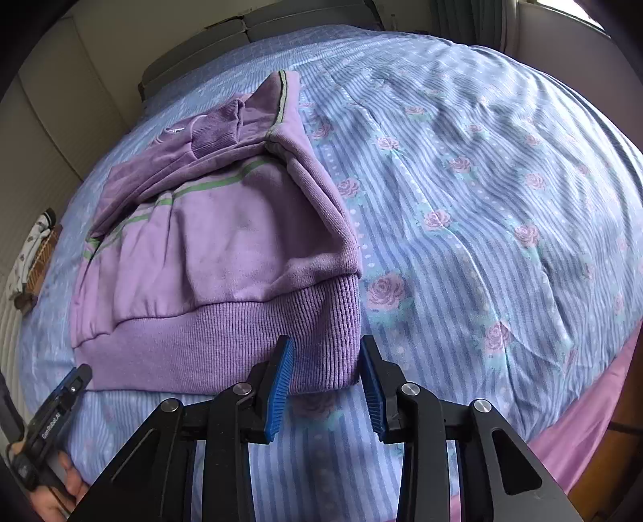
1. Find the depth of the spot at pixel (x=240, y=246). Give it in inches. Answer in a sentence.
The z-distance from the camera to the spot at pixel (x=240, y=246) is 6 inches.
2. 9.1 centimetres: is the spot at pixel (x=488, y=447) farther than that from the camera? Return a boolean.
False
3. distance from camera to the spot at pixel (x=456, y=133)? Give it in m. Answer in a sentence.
The spot at pixel (x=456, y=133) appears at a camera distance of 0.18 metres.
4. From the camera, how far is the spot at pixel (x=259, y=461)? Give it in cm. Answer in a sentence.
The camera is separated from the spot at pixel (x=259, y=461) by 10 centimetres.
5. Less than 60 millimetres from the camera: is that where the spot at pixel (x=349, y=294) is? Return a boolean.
False
